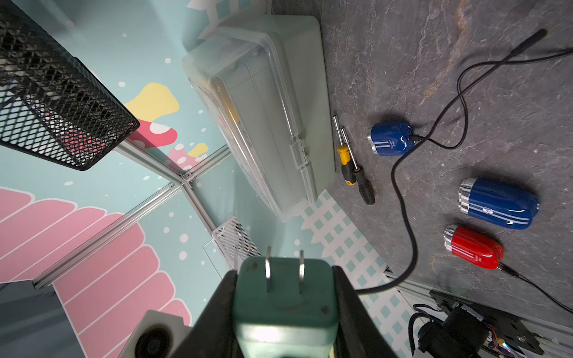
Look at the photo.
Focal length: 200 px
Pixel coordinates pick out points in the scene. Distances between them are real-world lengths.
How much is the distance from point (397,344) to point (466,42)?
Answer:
34.6 in
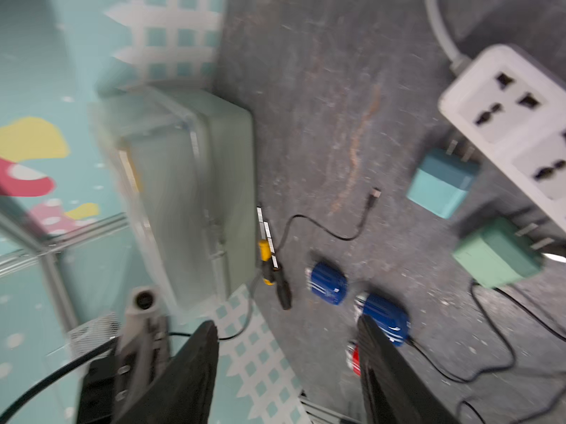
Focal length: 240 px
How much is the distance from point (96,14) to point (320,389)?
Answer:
32.8 in
